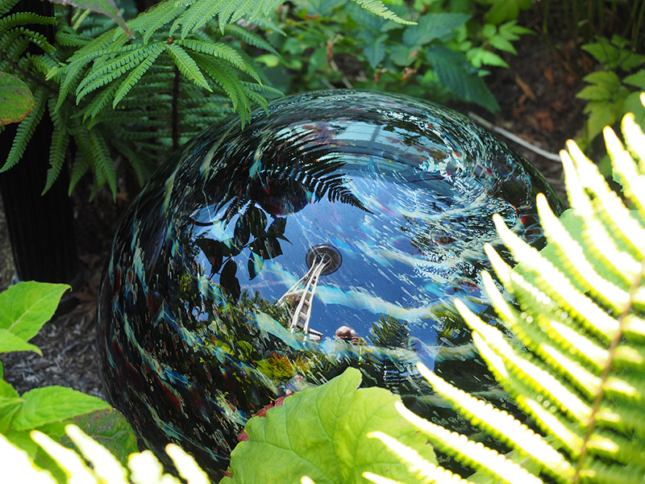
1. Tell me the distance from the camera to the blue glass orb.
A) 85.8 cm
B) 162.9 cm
A) 85.8 cm
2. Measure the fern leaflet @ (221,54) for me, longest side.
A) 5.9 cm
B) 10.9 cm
B) 10.9 cm
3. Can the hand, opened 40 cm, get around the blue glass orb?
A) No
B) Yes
A) No
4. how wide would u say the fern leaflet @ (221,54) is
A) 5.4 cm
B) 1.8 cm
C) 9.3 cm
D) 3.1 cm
B) 1.8 cm
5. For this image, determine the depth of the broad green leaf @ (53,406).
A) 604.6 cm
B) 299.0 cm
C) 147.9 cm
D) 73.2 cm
D) 73.2 cm
